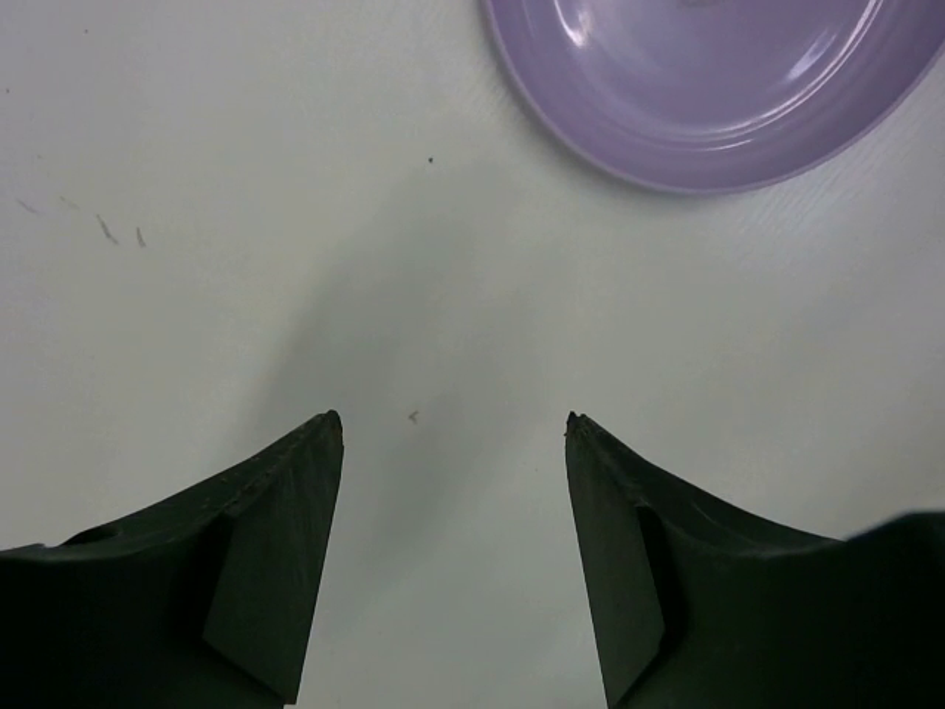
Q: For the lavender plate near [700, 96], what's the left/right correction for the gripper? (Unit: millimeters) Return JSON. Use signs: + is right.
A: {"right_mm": 109}
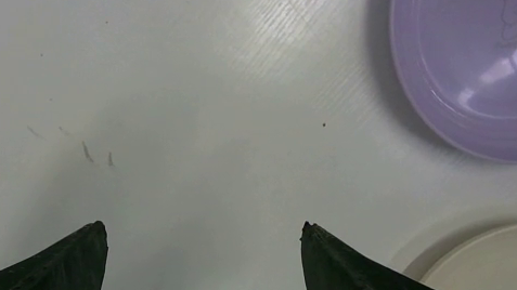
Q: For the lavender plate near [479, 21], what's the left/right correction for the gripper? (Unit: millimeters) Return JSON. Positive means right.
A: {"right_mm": 182}
